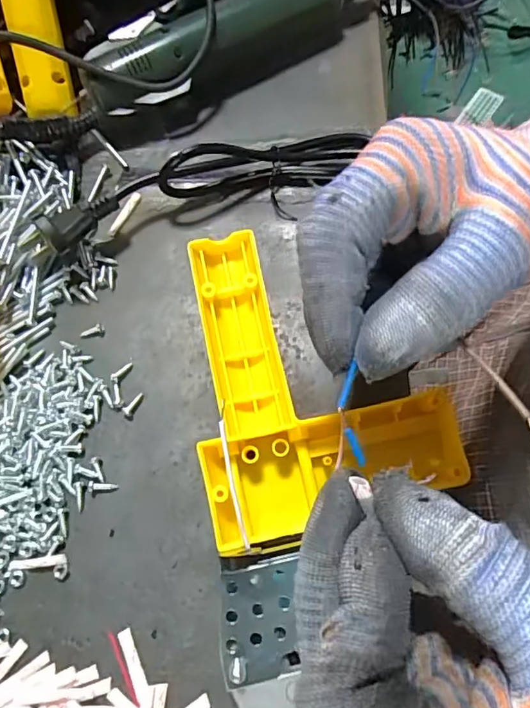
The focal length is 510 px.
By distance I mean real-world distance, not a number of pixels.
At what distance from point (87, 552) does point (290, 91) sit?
31.7cm

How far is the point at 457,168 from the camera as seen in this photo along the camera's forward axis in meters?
0.159

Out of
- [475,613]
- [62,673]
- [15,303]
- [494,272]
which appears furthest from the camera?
[15,303]

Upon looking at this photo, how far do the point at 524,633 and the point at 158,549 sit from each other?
17.0cm

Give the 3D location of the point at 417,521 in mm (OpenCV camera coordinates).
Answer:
(40, 44, 134)

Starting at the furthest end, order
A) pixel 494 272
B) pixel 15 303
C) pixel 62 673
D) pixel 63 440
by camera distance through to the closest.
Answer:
pixel 15 303 > pixel 63 440 > pixel 62 673 > pixel 494 272

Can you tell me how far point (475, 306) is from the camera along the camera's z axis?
0.498ft

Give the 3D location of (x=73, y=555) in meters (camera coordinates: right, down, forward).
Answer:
(-0.094, 0.098, 0.242)

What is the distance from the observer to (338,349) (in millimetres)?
155

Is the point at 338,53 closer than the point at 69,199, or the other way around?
the point at 69,199

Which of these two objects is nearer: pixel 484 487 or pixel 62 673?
pixel 62 673

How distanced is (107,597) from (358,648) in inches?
6.19

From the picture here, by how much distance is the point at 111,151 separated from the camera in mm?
337

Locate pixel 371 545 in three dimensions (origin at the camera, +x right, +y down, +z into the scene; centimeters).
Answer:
(2.7, 5.0, 13.2)

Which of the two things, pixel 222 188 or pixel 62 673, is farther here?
pixel 222 188

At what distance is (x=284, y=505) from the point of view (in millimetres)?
246

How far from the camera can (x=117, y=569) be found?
0.786 feet

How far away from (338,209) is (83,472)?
18.5cm

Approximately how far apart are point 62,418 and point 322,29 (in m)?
0.314

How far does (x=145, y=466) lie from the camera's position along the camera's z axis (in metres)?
0.257

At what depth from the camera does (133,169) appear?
0.333 metres

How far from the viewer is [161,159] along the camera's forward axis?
1.105ft

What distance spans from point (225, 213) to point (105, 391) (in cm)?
13.2
